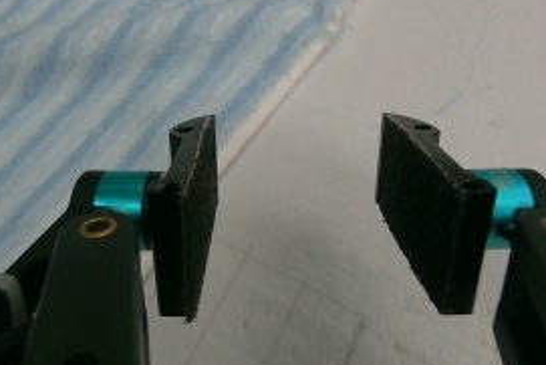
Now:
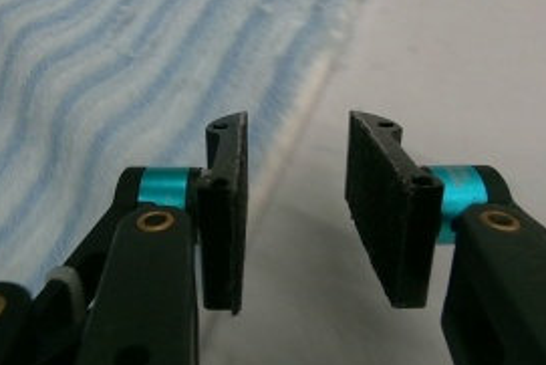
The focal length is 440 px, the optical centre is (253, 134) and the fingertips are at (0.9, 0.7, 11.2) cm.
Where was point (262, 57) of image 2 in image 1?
[271, 38]
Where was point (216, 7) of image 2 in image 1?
out of view
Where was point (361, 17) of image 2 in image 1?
[353, 13]
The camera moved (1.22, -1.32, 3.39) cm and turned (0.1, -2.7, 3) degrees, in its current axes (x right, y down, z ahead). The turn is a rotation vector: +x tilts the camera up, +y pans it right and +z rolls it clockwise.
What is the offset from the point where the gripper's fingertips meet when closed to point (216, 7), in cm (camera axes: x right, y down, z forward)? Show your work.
Same point in image 1: out of view, so can't triangulate
Depth by eye ≈ 16.2 cm
Right of the camera = (x - centre x) × depth / focal length = (216 - 253) × 16.2 / 440 = -1.4 cm
Down from the camera = (y - centre y) × depth / focal length = (7 - 134) × 16.2 / 440 = -4.7 cm
Offset = (right, down, depth) - fingertips = (-1.4, -4.7, 16.2) - (0.9, 0.7, 11.2) = (-2.3, -5.4, 5.0) cm
Would the fingertips close on that exact spot? no
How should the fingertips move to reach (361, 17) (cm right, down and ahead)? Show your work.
Same point in image 1: (353, 13)
Lens distortion: small
Corrected for the turn = (353, 13) rotated by (-0.1, 2.7, -3) degrees = (368, 7)
Shift in y = 7 - 17 = -10 px
Pixels from centre = 7 - 134 = -127 px
Depth = (focal length × move down - pixels from centre × move ahead) / shift = (440 × (-1.32) - (-127) × 3.39) / (-10) = (-580.8 - (-430.53)) / (-10) = -150.27 / (-10) = 15.0 cm
Right of the camera = (x - centre x) × depth / focal length = (361 - 253) × 15.0 / 440 = 3.7 cm
Down from the camera = (y - centre y) × depth / focal length = (17 - 134) × 15.0 / 440 = -4.0 cm
Offset = (right, down, depth) - fingertips = (3.7, -4.0, 15.0) - (0.9, 0.7, 11.2) = (2.8, -4.7, 3.8) cm
Would the fingertips close on that exact spot? no
